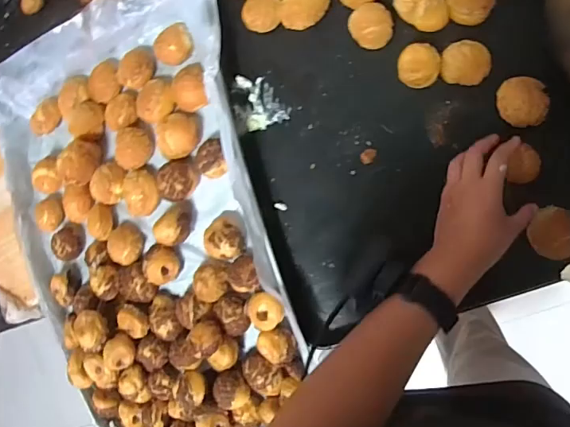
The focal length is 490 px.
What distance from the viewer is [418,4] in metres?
0.514

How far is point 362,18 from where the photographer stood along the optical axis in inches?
21.46

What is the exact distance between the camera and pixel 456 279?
433 millimetres

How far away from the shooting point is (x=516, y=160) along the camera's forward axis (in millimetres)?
504

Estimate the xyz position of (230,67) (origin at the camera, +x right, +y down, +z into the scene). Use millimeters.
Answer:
(-82, -191, 636)

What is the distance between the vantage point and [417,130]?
568 millimetres

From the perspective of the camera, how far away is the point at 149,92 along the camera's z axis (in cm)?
62.9

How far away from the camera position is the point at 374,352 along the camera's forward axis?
36.9cm

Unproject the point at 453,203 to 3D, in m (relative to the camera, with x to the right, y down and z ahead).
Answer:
(0.168, -0.011, 0.468)

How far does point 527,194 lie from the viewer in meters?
0.557

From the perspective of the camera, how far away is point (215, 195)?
64.2 cm

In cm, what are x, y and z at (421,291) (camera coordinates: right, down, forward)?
(12.2, 7.1, 42.5)
